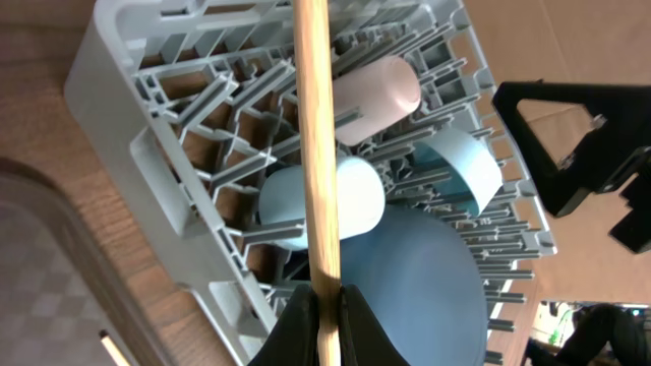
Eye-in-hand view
Of the two, point (506,338) and point (547,329), which is closest to the camera?
Answer:
Point (506,338).
Depth-wise, point (263,47) or point (2,251): which comes first?
Answer:
Point (2,251).
How far is point (434,88) from where the picture was taken?
Answer:
546 mm.
How far away does point (224,85) sit from the point where this was shot?
Answer:
205 mm.
How far is point (573,20) from where the picture was taken?
Answer:
531 mm.
Could you work out the distance between point (224,85) and point (547,329)?
Answer:
3406 mm.
